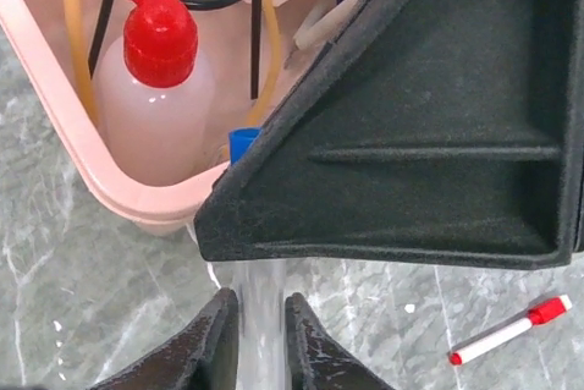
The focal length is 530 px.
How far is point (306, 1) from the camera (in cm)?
39.1
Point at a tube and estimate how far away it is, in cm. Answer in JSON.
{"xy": [71, 20], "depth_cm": 24.4}
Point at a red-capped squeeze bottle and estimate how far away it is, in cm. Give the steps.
Pixel: (154, 72)
Endpoints: (97, 67), (205, 58)
Apparent size = √((205 - 97)² + (67 - 58)²) = 108 px
Physical size ≈ 5.4 cm
Depth = focal length · physical size / apparent size = 530 · 5.4 / 108 = 26.5 cm
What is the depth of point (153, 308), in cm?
34.0
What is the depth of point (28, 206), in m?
0.336
